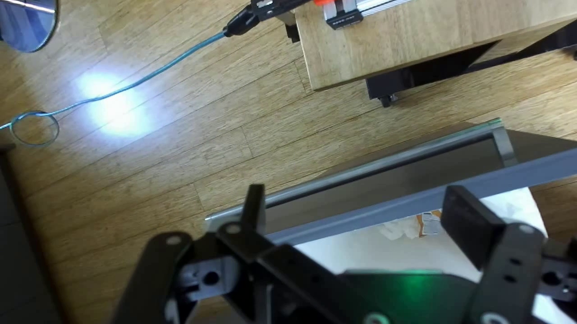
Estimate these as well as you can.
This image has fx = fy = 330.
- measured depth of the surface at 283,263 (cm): 9.2
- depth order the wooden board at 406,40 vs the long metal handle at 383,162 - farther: wooden board
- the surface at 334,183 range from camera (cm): 35.0
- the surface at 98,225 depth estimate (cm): 174.2
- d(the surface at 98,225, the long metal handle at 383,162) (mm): 1825
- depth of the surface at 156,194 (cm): 155.7
